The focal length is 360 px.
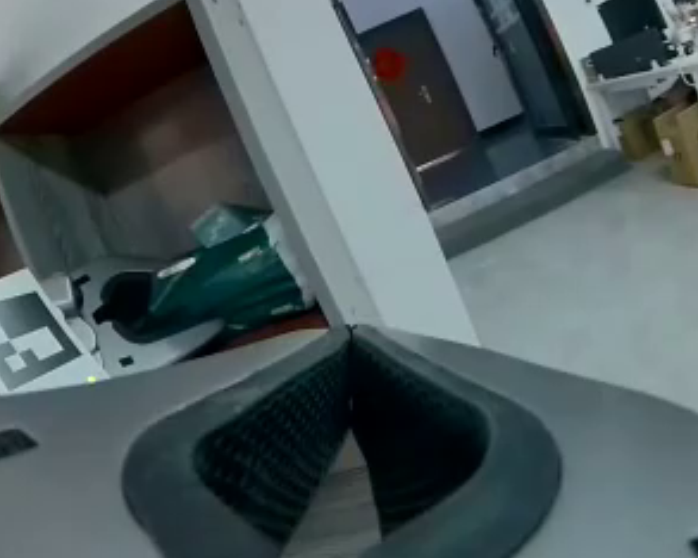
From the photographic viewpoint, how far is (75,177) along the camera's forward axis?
348mm

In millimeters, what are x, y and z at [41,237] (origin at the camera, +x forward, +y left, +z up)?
(297, 300, 19)

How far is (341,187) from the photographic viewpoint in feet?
1.184

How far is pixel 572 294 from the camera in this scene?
1.734 m

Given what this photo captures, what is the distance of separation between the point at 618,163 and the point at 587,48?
3.551 ft

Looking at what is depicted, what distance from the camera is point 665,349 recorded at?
1155mm

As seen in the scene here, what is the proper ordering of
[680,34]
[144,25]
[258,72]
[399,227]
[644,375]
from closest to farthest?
[144,25] → [258,72] → [399,227] → [644,375] → [680,34]

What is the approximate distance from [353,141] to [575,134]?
11.591 feet

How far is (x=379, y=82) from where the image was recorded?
3.039m

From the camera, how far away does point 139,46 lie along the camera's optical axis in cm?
22.9

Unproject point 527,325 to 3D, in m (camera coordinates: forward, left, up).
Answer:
(1.736, -0.871, -0.266)

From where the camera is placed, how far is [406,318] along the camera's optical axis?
0.408 metres

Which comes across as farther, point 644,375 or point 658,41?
point 658,41

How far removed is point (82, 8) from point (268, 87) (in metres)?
0.297

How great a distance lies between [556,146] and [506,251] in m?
1.453

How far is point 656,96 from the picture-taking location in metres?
2.400

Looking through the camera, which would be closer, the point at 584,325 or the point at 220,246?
the point at 220,246

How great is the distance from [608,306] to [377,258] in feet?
5.382

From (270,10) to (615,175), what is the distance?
132.26 inches

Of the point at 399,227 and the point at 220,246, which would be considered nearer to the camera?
the point at 220,246

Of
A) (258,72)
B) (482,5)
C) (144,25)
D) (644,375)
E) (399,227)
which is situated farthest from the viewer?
(482,5)

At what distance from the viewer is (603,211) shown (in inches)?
88.39

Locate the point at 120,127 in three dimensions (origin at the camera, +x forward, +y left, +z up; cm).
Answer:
(35.4, 27.2, 15.9)
